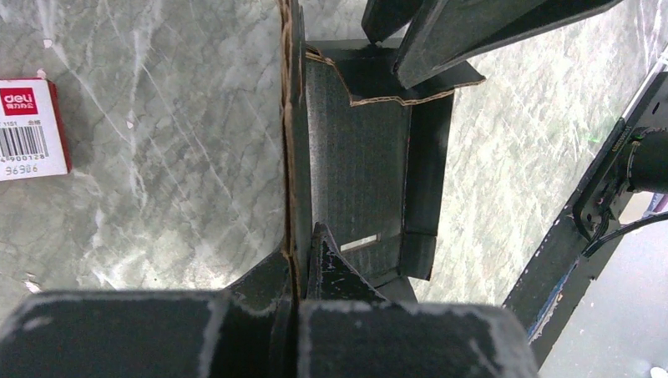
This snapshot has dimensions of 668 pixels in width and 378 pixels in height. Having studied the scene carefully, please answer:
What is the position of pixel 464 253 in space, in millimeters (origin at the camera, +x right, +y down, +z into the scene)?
(107, 53, 298)

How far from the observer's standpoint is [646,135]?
36.9cm

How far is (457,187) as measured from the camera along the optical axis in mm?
278

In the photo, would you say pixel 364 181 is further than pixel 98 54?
Yes

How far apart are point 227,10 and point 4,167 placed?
0.382ft

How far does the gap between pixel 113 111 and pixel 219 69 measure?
5.3 cm

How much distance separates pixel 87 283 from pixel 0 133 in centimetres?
7.6

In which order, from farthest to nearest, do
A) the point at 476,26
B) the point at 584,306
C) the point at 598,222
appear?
1. the point at 584,306
2. the point at 598,222
3. the point at 476,26

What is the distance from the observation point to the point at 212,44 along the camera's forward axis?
0.175 metres

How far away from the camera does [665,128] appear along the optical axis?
16.06 inches

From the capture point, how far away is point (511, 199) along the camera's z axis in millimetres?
315

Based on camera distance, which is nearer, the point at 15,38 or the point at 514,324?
the point at 514,324

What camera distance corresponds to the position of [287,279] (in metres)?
0.088

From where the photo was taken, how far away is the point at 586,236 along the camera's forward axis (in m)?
0.381

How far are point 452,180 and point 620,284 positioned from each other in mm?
346

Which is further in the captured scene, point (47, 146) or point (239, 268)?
point (239, 268)

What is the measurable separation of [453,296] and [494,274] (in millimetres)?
51

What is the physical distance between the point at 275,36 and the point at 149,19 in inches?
2.38

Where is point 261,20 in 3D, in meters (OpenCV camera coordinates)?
(-0.037, -0.087, 0.184)

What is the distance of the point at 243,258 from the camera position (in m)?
0.205

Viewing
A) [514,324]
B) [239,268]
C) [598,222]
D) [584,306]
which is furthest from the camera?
[584,306]

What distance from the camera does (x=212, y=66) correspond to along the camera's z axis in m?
0.177

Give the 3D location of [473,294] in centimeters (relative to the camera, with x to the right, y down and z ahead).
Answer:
(12.2, 9.2, 31.6)
